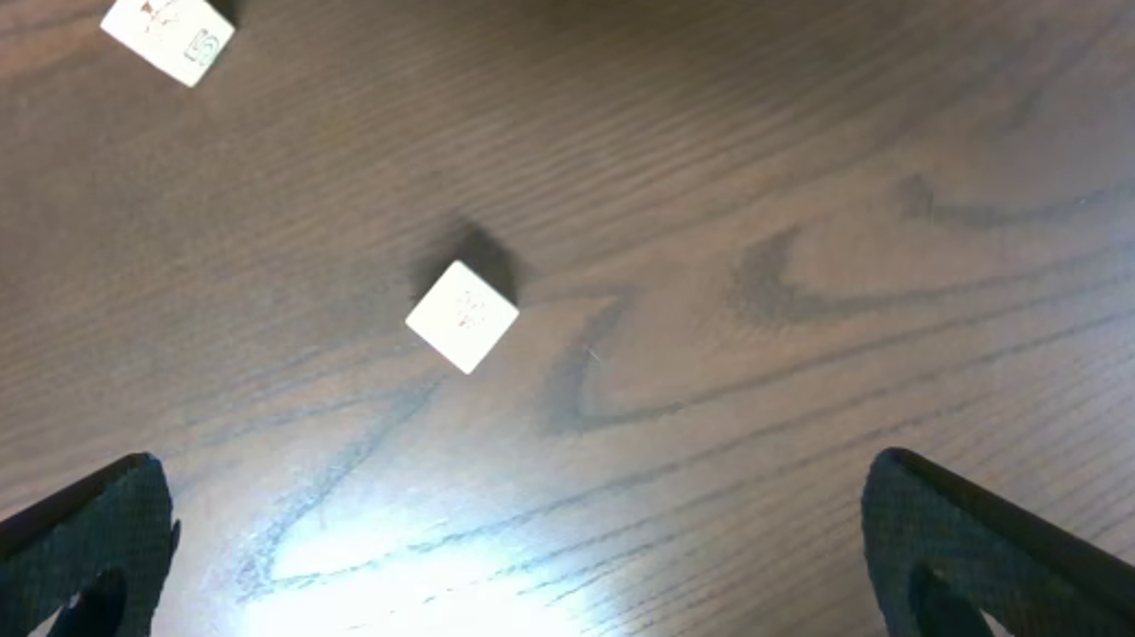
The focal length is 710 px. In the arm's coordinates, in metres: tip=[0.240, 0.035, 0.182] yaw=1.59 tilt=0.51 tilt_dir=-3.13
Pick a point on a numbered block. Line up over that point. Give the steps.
Numbered block: pixel (461, 318)
Spot straight below the gripper: (504, 370)
Gap right in the picture ≈ -0.016 m
Gap up in the picture ≈ 0.021 m
Picture right, in the arm's axes = (cos(yaw), sin(yaw)) = (cos(1.59), sin(1.59)) = (-0.019, 1.000)
Picture up, in the arm's axes = (-sin(yaw), cos(yaw)) = (-1.000, -0.019)
Move = gap right × picture right + gap up × picture up = -0.016 × (-0.019, 1.000) + 0.021 × (-1.000, -0.019) = (-0.021, -0.016) m
Goal = tip + move = (0.240, 0.035) + (-0.021, -0.016) = (0.219, 0.019) m
Distance to move = √((-0.021)² + (-0.016)²) = 0.026 m
Lined up already (within 0.02 m)? 0.026 ≥ 0.02, so no
